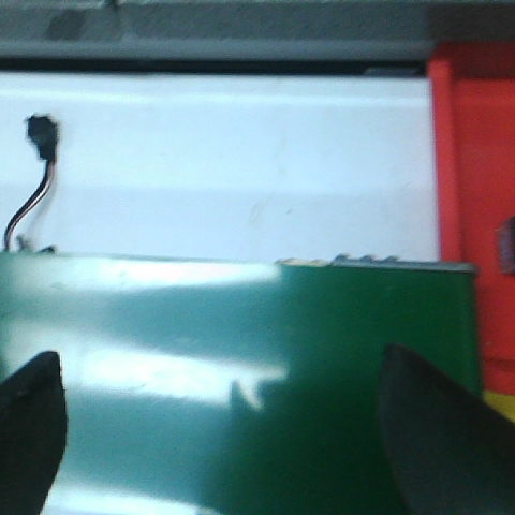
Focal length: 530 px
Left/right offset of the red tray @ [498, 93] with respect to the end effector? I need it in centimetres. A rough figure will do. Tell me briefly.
20 cm to the right or so.
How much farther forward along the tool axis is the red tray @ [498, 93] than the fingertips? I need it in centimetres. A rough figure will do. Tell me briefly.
Roughly 31 cm ahead of the tips.
